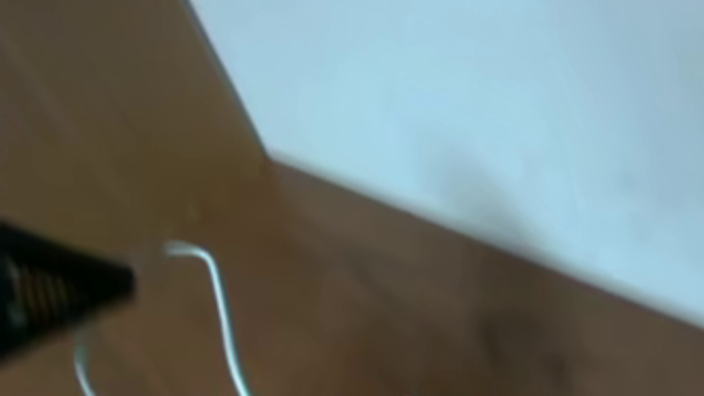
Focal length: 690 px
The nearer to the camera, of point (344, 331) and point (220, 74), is point (344, 331).
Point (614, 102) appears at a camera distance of 51.4 cm.
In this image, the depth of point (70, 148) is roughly 89.6 cm.
